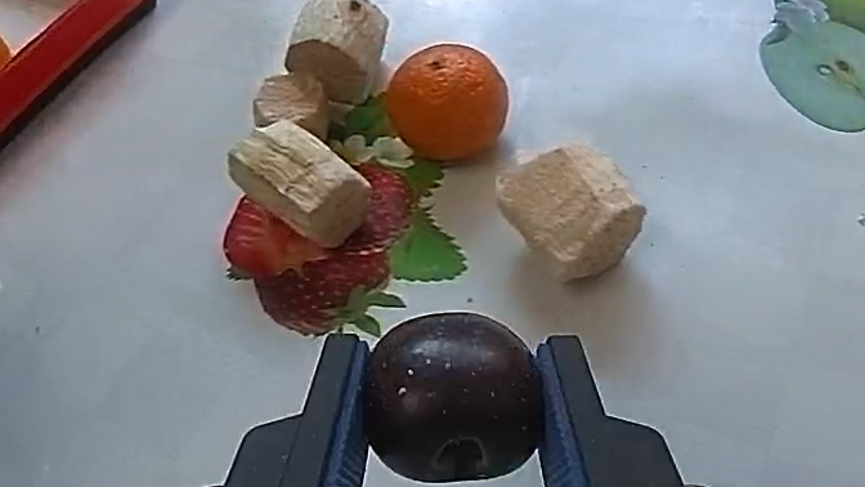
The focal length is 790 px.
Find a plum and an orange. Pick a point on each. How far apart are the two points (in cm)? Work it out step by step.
Plum: at (451, 397), depth ≈ 10.8 cm
Orange: at (443, 101), depth ≈ 23.0 cm
Gap across the image ≈ 4.9 cm
Depth gap = 23.0 - 10.8 = 12.2 cm
Total distance = sqrt(gap across the image^2 + depth gap^2) = sqrt(4.9^2 + 12.2^2) = 13.1 cm
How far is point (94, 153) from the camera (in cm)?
26.9
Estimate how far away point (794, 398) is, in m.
0.180
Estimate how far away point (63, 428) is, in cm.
19.5
